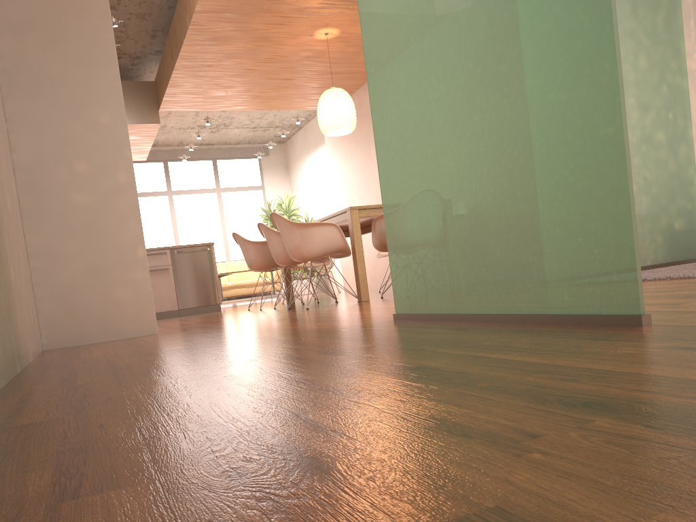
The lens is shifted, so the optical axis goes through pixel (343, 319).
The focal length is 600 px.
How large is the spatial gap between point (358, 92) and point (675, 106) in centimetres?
469

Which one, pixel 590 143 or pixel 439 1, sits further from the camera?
pixel 439 1

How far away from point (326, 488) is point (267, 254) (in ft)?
19.2

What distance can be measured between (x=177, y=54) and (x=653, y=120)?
15.5 feet

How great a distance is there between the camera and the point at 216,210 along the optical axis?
42.2ft

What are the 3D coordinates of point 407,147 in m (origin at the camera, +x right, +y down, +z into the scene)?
(0.26, -0.69, 2.42)

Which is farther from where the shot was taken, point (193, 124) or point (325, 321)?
point (193, 124)

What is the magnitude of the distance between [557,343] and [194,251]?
6.75 m

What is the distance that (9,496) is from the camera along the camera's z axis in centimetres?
73

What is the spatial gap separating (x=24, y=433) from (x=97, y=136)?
3.34 m

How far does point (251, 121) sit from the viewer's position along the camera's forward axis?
447 inches

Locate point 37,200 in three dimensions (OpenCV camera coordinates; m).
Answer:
(-1.96, -0.76, 3.83)

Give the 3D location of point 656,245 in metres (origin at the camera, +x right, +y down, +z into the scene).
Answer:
(2.33, -0.55, 4.48)

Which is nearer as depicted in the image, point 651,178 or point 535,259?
point 535,259

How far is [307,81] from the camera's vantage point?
771 cm

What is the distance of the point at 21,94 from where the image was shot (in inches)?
149

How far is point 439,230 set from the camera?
230 cm

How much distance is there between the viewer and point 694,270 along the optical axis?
3.24 m

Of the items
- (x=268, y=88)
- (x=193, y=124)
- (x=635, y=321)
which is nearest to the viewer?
(x=635, y=321)

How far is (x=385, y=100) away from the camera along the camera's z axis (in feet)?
8.28

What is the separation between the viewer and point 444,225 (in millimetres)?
2257

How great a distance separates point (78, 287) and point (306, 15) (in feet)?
11.8

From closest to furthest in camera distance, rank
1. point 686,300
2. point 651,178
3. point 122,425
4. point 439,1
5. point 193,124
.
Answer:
point 122,425
point 686,300
point 439,1
point 651,178
point 193,124
